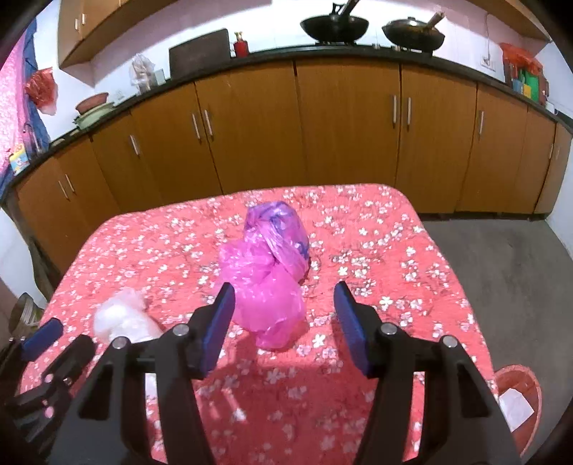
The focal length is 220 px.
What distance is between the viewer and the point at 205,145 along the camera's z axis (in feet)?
2.691

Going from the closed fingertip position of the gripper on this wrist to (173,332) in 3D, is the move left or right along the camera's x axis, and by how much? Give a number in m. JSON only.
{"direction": "left", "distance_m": 0.044}

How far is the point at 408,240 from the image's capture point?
0.209 meters

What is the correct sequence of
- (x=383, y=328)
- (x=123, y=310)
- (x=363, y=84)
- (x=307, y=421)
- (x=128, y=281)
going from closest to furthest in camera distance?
1. (x=383, y=328)
2. (x=307, y=421)
3. (x=123, y=310)
4. (x=128, y=281)
5. (x=363, y=84)

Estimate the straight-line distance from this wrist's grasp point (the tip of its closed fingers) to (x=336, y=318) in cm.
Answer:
5.6

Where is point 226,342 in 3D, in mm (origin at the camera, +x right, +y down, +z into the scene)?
(-45, 85, 152)

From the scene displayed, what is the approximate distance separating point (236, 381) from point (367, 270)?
14.3 centimetres

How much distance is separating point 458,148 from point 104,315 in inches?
44.45

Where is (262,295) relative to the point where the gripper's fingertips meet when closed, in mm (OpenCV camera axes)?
(-16, 4, 11)

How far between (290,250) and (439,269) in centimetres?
14.6

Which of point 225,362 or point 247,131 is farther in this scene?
point 247,131

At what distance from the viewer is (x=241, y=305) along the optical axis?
14.1 cm

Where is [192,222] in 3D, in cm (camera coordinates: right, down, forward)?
(-12.7, -1.5, 28.2)

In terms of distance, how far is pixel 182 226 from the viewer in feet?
0.920

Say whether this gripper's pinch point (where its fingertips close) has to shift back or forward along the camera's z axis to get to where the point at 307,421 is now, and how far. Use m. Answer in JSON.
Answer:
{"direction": "back", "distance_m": 0.029}

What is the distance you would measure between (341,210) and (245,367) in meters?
0.201

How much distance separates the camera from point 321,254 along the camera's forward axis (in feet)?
0.694

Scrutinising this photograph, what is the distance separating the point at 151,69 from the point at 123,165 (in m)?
0.650

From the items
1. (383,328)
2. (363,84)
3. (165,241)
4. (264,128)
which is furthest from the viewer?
(264,128)

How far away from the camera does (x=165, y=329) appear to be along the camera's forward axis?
0.533 feet

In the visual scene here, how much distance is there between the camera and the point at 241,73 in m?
0.624

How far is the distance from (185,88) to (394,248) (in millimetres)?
895

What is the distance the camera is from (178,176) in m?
0.924

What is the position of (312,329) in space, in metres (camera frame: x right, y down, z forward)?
(0.020, 0.072, 0.154)

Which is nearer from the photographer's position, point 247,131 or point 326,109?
point 326,109

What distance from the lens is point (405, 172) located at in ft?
2.630
